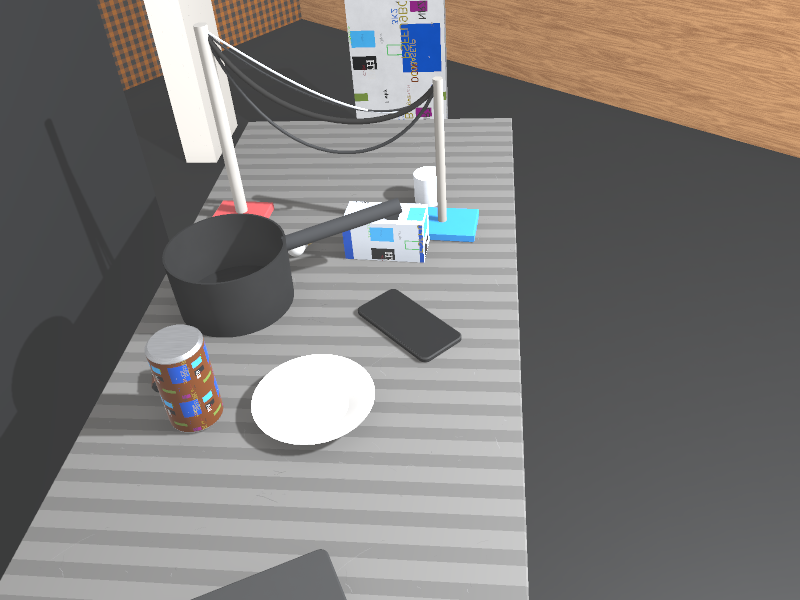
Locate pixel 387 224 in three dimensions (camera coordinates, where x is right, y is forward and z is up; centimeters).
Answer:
(-1.8, 113.7, 11.1)

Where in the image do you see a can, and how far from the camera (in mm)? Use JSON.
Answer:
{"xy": [184, 377], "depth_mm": 873}

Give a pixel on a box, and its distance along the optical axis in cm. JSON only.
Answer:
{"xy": [389, 235], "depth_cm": 114.9}

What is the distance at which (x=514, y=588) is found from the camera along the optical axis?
0.749 m

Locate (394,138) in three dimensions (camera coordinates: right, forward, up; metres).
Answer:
(-0.008, 1.153, 0.241)

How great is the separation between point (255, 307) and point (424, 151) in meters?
0.546

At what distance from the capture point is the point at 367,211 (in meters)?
1.077

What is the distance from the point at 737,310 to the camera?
2.256m

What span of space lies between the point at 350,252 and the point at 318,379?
26.5 cm

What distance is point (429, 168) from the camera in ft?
4.236

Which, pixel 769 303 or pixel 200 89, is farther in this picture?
pixel 200 89

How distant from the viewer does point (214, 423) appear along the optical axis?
93.6 cm

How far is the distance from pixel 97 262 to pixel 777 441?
160.3 cm

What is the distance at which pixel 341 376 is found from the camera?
0.978 metres

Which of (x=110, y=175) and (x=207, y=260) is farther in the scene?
(x=110, y=175)

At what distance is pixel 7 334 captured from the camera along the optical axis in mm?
1210

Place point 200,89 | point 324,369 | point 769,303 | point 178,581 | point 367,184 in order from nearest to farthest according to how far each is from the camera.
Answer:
1. point 178,581
2. point 324,369
3. point 367,184
4. point 769,303
5. point 200,89

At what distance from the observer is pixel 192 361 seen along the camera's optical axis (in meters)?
0.868

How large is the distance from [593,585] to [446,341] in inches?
34.50
